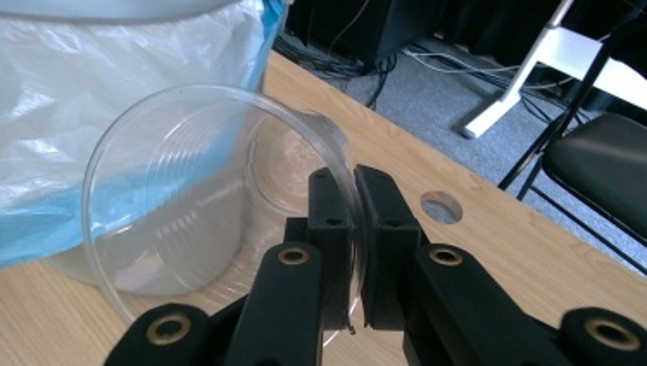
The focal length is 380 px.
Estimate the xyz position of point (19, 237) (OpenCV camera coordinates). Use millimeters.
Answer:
(-129, 23, 153)

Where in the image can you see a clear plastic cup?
(206, 208)

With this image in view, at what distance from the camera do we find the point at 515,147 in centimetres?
157.9

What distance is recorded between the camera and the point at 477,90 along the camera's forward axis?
185.0 centimetres

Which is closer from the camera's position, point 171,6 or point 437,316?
point 437,316

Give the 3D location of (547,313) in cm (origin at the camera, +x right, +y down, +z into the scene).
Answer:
(21.2, 12.3, 36.2)

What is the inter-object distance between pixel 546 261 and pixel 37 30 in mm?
457

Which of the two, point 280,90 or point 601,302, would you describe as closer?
point 601,302

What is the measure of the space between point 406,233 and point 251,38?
0.405 feet

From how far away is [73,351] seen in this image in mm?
271

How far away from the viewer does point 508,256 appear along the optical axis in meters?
0.401

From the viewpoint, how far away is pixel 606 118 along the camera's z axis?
3.161 ft

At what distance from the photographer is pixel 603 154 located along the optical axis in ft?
2.793

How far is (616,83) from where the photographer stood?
1.501 metres

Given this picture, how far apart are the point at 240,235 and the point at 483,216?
340mm

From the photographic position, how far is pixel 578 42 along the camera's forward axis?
4.814 feet

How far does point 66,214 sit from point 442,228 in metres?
0.352

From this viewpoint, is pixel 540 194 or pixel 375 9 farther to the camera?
pixel 375 9
